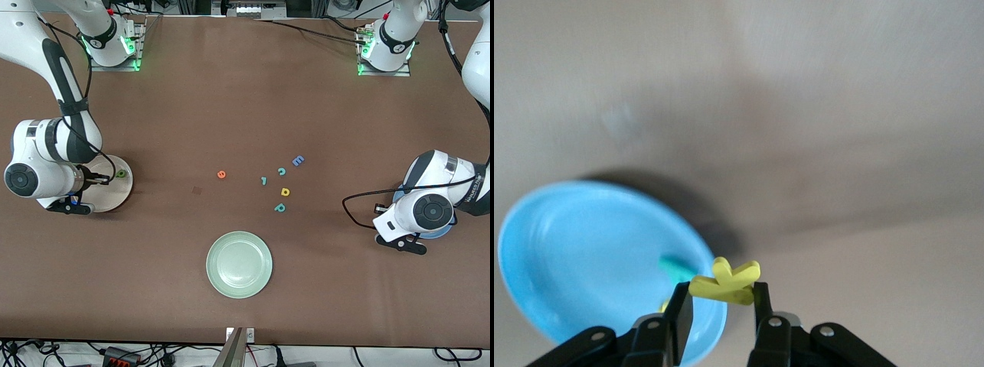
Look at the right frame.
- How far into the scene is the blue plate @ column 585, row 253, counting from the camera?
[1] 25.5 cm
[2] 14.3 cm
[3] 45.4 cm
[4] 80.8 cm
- [1] 25.5 cm
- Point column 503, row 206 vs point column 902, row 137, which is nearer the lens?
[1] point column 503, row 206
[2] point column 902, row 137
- [2] point column 902, row 137
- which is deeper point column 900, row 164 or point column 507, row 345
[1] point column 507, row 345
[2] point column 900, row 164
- [1] point column 507, row 345
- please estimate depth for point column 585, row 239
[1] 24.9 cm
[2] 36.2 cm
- [1] 24.9 cm
